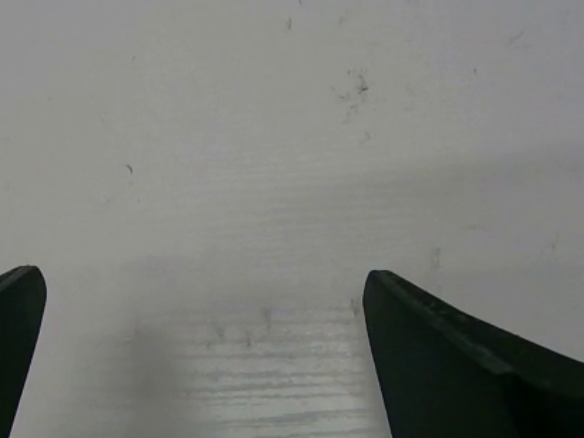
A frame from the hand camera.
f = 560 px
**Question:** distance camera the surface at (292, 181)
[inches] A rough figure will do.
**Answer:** Around 8 in

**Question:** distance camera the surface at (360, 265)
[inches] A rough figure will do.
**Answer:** Around 8 in

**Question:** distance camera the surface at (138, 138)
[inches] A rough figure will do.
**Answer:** Around 9 in

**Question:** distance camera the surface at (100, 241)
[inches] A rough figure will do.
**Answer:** Around 8 in

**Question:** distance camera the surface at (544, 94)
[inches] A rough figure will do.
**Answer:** Around 8 in

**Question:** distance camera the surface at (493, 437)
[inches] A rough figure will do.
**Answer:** Around 3 in

